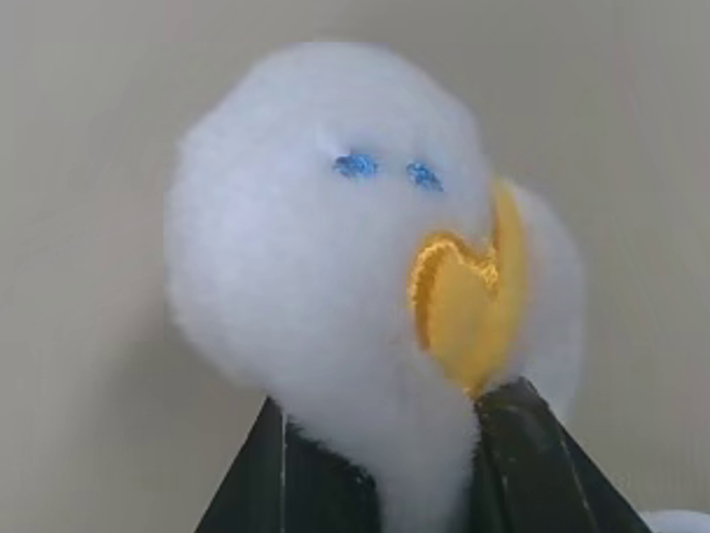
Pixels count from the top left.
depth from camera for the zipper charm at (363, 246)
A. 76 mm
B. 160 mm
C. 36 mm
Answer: A
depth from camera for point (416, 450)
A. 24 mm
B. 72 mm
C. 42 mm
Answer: B
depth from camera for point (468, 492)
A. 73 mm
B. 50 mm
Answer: A
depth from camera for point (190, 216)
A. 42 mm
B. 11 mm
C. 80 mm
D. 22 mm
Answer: C
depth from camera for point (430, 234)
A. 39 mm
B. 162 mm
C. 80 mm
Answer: C
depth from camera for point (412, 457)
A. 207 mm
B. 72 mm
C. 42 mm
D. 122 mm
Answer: B
